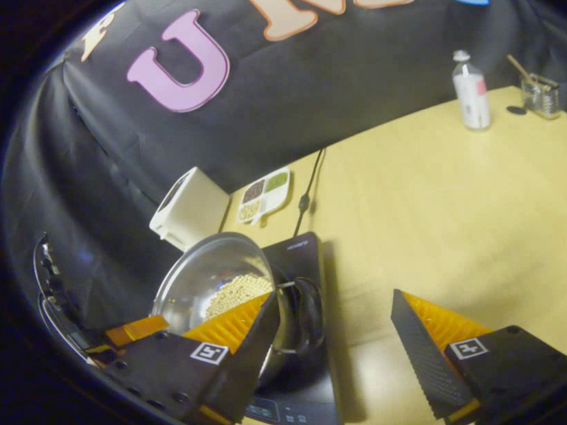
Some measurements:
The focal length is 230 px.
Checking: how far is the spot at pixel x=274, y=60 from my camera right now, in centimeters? Roughly 37.0 cm.
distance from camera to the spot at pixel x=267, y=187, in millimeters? Roughly 562 mm.
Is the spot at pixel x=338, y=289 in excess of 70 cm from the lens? No.
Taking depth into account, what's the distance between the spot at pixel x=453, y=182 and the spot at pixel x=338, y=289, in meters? Roughly 0.262 m.
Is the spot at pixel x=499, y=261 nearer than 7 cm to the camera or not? No.
